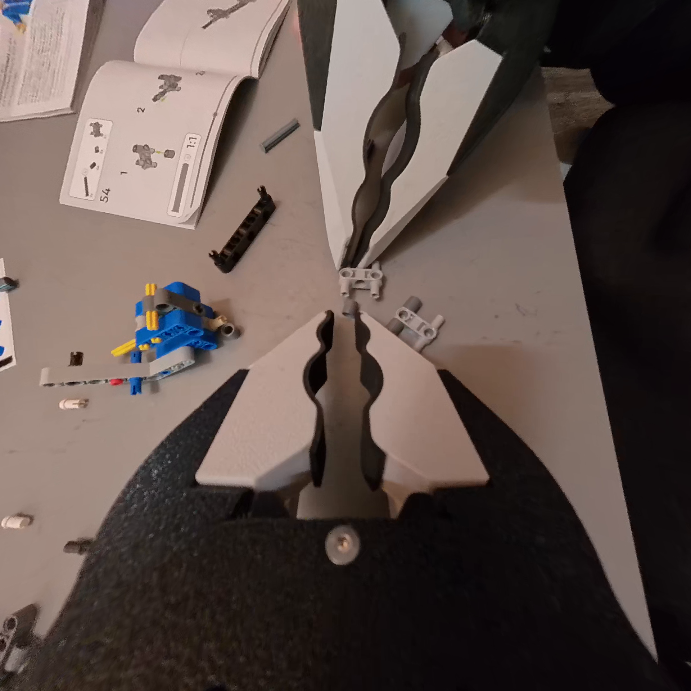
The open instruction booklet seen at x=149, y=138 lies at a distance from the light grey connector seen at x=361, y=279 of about 174 mm.
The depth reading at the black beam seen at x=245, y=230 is 174 mm.
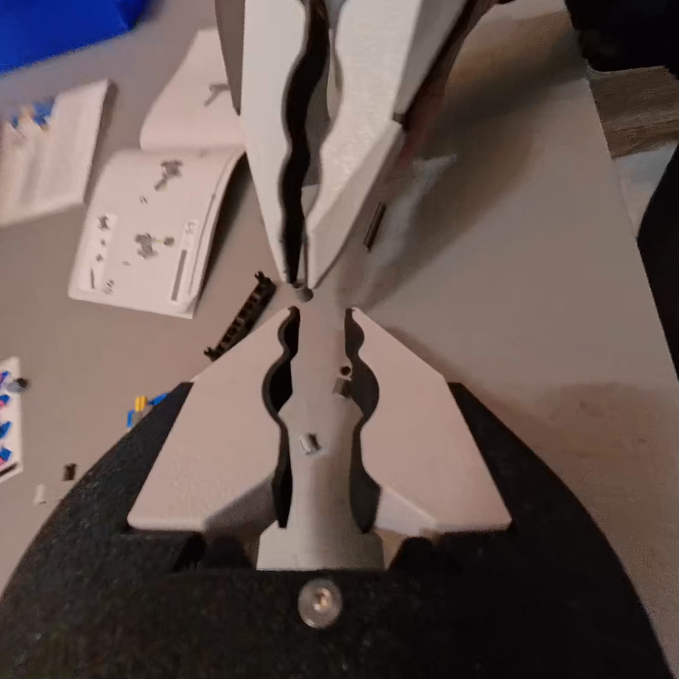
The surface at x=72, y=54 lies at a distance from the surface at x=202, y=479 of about 499 mm.
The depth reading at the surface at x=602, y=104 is 1111 mm.
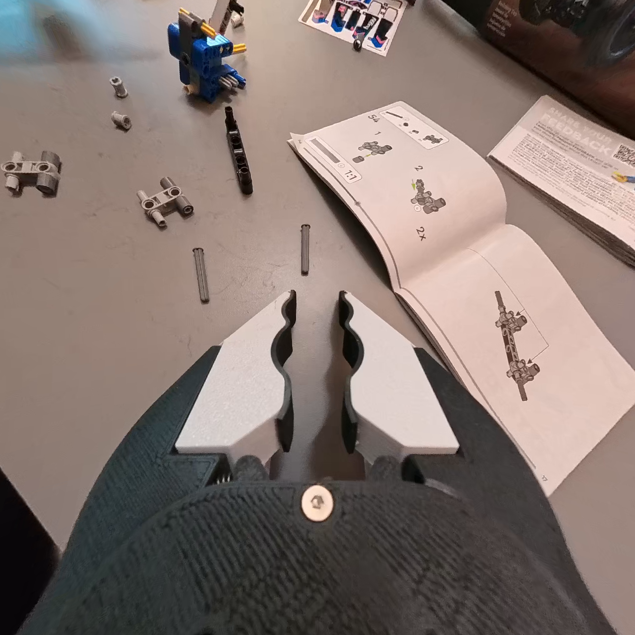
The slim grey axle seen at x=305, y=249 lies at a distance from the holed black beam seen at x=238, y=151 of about 79 mm.
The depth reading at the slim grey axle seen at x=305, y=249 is 161 mm.
